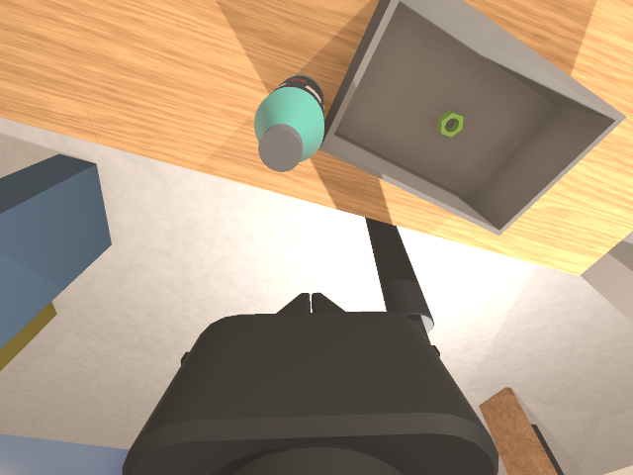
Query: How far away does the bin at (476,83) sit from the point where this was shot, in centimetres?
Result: Approx. 32 centimetres.
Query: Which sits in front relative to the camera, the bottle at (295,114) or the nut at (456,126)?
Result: The bottle.
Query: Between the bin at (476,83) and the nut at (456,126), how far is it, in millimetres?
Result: Approx. 49 millimetres.
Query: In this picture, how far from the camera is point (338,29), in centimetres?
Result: Approx. 30 centimetres.
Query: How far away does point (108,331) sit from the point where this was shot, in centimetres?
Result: Approx. 190 centimetres.
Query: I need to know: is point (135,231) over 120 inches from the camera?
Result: No.
